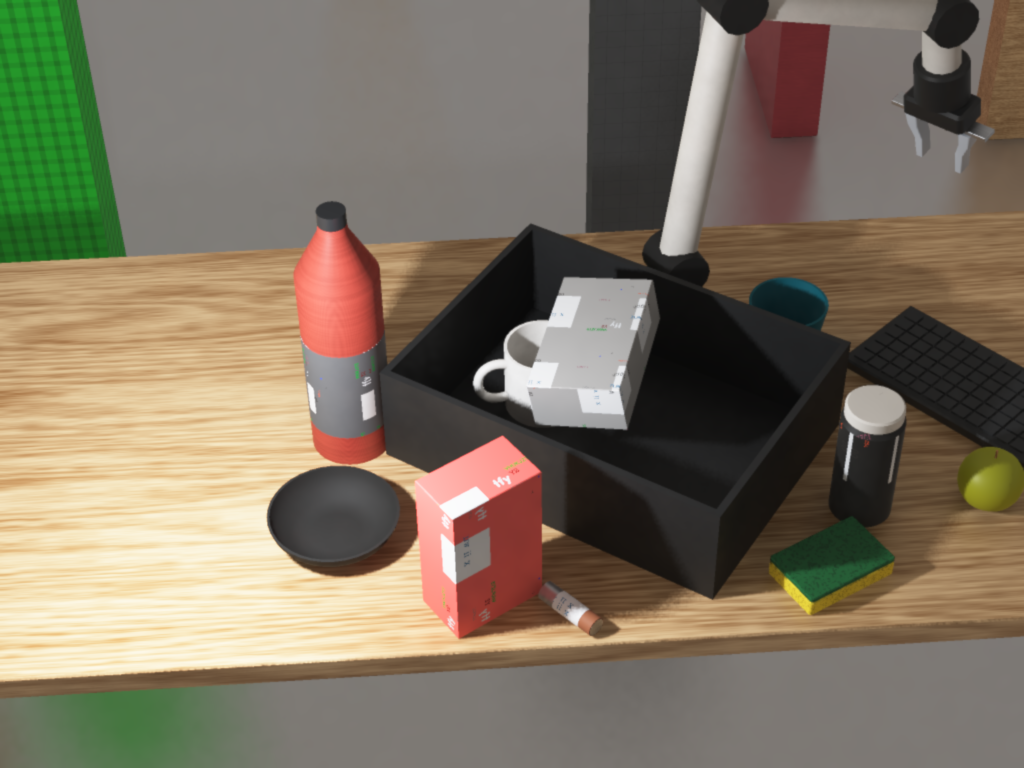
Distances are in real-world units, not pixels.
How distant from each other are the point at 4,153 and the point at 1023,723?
1837mm

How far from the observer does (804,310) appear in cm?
212.9

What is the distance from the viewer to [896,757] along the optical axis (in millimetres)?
2869

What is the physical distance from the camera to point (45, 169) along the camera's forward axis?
2.983m

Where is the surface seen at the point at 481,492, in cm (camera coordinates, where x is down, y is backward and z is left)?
(10.2, -175.0, 2.9)

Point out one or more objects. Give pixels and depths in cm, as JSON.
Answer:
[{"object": "box", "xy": [480, 535], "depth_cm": 176.6}, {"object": "bottle", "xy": [342, 340], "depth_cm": 190.4}]

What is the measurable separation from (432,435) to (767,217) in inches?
80.67

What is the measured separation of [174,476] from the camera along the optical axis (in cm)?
201.4

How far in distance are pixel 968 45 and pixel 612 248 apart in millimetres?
2351

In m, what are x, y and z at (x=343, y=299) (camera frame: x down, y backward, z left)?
(-0.085, -1.868, 0.169)

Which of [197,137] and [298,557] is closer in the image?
[298,557]

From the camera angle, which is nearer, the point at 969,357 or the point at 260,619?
the point at 260,619

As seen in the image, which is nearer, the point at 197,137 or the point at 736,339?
the point at 736,339

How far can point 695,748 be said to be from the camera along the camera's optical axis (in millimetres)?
2887

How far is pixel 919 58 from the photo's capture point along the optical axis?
2.081m

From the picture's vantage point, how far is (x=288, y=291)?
2244 mm

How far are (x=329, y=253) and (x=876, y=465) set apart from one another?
588mm

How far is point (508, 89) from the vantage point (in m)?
4.247
